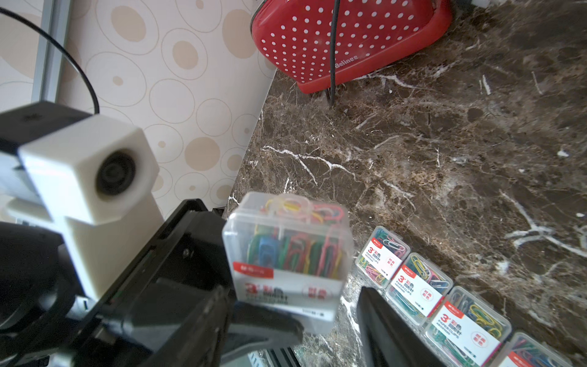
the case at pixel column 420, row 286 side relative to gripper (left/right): Right.
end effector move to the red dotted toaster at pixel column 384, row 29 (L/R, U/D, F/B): Right 124 mm; up 137 mm; forward 281 mm.
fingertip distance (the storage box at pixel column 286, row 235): 35 mm.
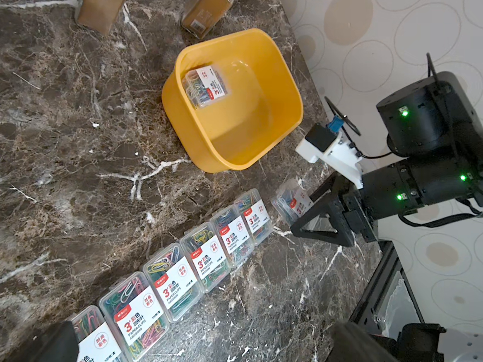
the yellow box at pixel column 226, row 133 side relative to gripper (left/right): Right.
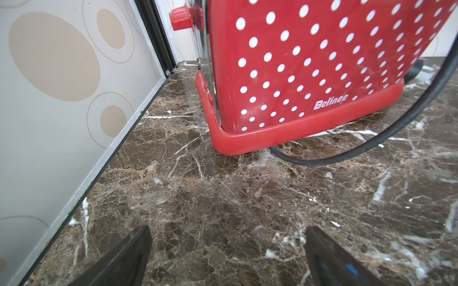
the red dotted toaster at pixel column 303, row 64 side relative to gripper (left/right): Right.
